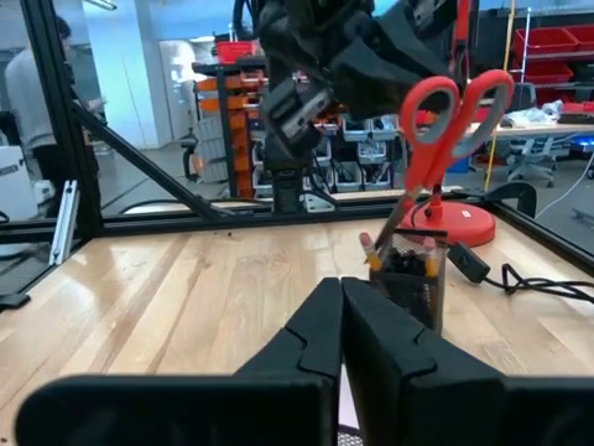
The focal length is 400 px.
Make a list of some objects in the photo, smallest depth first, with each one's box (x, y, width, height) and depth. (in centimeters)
1. red round base: [401, 202, 94, 45]; 59.5 cm
2. clear plastic bin: [364, 162, 27, 29]; 228.9 cm
3. clear plastic bin: [333, 162, 30, 31]; 229.6 cm
4. orange storage bin: [196, 76, 48, 16]; 237.3 cm
5. red storage bin: [512, 27, 66, 32]; 367.0 cm
6. red storage bin: [512, 62, 62, 23]; 370.5 cm

